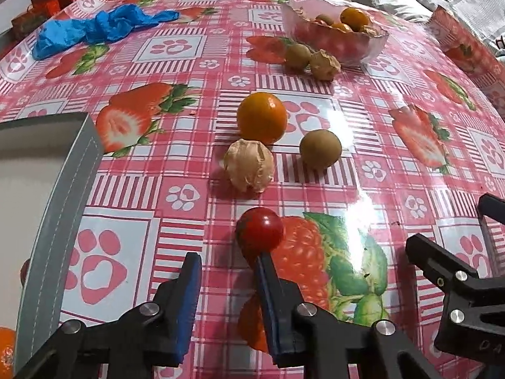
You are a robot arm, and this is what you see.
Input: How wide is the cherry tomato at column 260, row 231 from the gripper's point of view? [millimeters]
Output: 24 millimeters
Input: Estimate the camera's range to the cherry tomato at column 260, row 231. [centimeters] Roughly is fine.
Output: 12 centimeters
